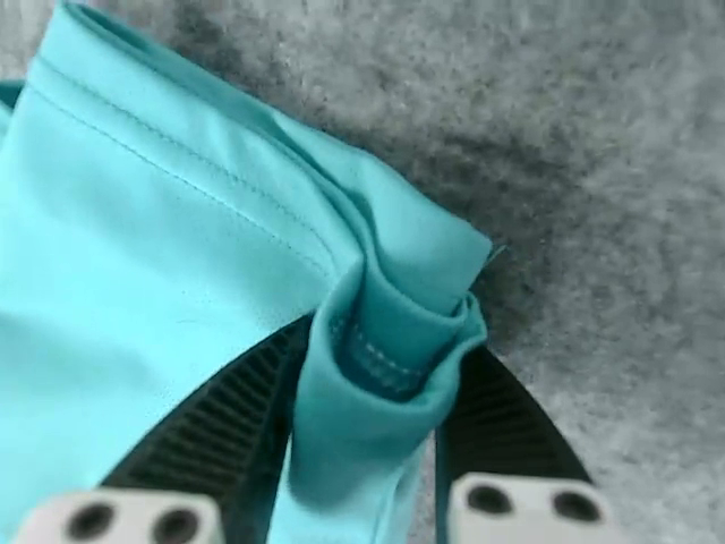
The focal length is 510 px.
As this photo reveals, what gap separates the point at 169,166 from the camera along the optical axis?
13.6 cm

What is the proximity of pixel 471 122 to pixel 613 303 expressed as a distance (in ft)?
0.166

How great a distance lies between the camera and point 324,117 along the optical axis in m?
0.129

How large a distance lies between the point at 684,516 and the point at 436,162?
0.101m

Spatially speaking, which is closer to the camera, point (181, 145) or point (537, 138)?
point (537, 138)

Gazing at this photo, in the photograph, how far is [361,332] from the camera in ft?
0.383

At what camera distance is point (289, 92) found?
5.19 inches

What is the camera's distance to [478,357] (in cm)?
11.3

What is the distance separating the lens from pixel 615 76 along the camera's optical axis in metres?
0.101

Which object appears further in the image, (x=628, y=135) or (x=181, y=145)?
(x=181, y=145)

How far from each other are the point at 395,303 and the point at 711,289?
0.210 feet

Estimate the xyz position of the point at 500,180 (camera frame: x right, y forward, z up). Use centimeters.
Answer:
(3.3, 11.7, 1.9)

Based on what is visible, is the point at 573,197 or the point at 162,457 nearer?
the point at 162,457

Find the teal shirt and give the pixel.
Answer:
(159, 261)

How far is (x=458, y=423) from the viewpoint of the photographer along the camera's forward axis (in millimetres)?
96

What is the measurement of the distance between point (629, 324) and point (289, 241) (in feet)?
0.267

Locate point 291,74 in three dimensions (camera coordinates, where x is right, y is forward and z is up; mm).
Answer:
(-16, 131, 48)

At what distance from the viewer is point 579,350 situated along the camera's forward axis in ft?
0.393
